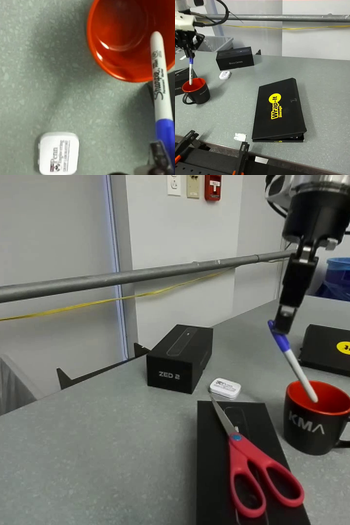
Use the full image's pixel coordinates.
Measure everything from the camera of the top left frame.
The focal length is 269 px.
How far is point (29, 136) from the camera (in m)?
0.34
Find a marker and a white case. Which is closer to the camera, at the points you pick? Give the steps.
Marker: at (161, 82), depth ~ 19.7 cm
White case: at (58, 154), depth ~ 33.8 cm
Comparison: 19.7 < 33.8
Answer: marker
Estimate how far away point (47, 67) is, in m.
0.30
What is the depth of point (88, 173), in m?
0.38
